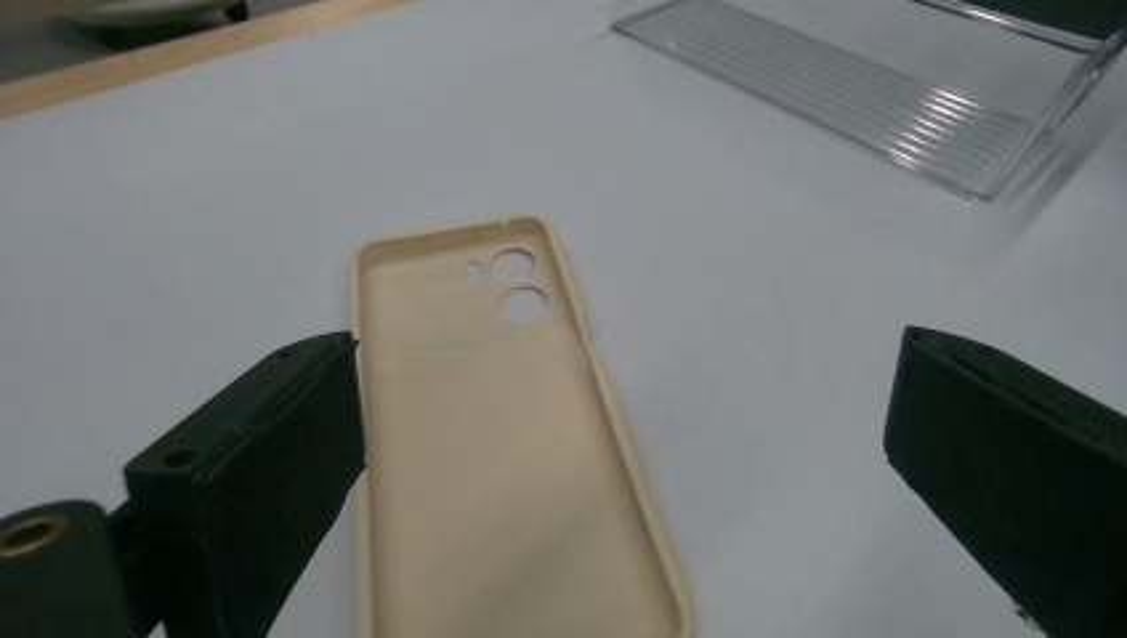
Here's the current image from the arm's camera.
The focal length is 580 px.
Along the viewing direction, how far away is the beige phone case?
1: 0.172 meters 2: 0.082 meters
1
